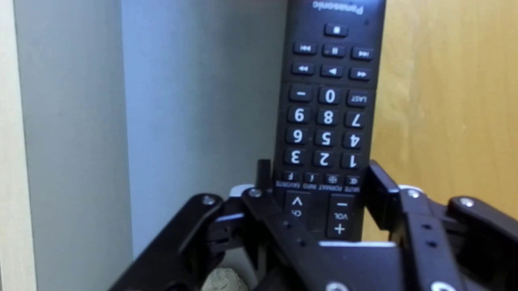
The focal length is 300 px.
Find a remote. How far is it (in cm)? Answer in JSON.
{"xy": [333, 27], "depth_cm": 14.7}
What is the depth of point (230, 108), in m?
0.41
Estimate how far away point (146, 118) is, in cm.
41.3
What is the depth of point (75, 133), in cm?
30.0
